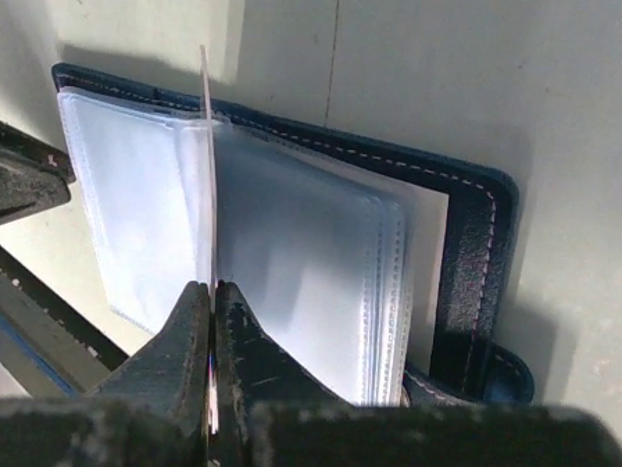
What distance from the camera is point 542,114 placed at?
4.34 inches

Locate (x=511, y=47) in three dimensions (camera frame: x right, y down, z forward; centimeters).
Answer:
(3.4, -3.2, 10.8)

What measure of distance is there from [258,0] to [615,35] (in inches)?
2.85

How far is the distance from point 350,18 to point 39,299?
0.265 m

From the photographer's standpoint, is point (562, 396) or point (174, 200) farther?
point (174, 200)

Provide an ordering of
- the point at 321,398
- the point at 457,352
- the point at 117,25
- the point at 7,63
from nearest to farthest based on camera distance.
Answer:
the point at 321,398
the point at 457,352
the point at 117,25
the point at 7,63

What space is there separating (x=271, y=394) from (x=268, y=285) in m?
0.073

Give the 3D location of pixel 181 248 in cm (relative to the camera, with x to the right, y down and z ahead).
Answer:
(-4.1, 0.5, 18.4)

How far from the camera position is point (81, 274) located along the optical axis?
266 millimetres

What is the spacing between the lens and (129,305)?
8.75 inches

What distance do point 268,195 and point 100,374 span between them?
206 mm

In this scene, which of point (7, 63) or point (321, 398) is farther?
point (7, 63)

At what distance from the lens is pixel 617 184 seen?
4.26 inches

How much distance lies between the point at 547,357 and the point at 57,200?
0.165 meters

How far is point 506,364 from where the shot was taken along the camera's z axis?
13.4cm

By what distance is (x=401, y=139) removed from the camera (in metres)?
0.129

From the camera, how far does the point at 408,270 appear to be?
12.5 cm

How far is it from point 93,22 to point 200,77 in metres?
0.048

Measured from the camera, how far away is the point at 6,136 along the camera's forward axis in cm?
20.6

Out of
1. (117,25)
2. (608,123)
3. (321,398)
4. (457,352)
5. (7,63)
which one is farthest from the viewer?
(7,63)

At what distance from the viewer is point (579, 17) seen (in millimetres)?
100

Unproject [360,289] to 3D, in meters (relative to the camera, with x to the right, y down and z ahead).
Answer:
(0.010, 0.012, 0.131)

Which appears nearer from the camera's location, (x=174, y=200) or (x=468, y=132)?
(x=468, y=132)
